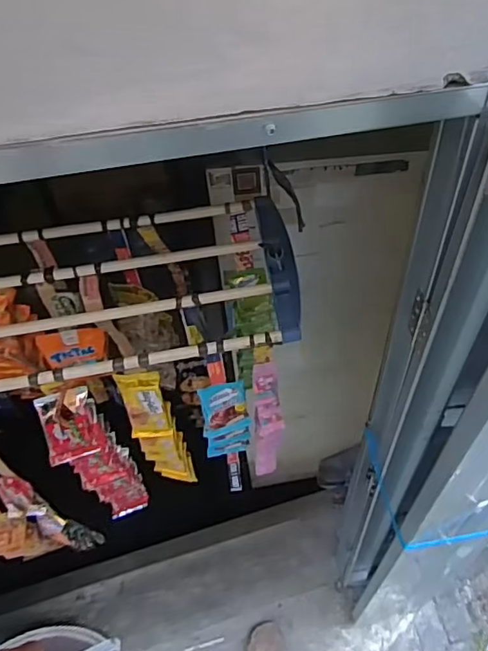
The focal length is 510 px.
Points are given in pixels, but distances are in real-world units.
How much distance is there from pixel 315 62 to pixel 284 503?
2.117m

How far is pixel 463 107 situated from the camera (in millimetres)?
480

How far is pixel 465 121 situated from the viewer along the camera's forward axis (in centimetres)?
47.9

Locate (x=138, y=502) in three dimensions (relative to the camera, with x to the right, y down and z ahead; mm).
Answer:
(-204, 351, 1157)

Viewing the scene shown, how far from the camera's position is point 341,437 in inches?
83.61

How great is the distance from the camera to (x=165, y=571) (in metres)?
2.285

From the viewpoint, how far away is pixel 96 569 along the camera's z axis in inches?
89.40

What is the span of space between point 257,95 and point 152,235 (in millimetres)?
511

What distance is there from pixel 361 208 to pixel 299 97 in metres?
0.721

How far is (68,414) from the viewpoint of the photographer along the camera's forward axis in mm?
803

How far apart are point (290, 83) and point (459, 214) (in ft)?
0.883

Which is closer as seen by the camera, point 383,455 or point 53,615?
point 383,455

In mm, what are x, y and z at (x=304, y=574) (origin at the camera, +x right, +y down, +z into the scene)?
(264, 969, 2197)

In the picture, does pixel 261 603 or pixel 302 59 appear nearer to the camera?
pixel 302 59

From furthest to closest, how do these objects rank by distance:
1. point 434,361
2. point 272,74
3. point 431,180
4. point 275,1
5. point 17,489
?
point 17,489 > point 434,361 > point 431,180 > point 272,74 > point 275,1

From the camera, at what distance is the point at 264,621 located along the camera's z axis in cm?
217.3

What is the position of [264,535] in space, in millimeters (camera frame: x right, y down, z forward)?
(107, 841, 2266)

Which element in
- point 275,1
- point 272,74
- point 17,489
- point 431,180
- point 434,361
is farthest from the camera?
point 17,489

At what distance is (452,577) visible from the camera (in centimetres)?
215.0

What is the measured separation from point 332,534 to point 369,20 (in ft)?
6.933

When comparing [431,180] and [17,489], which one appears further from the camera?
[17,489]

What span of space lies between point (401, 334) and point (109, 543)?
72.61 inches

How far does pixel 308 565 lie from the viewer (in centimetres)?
219.8
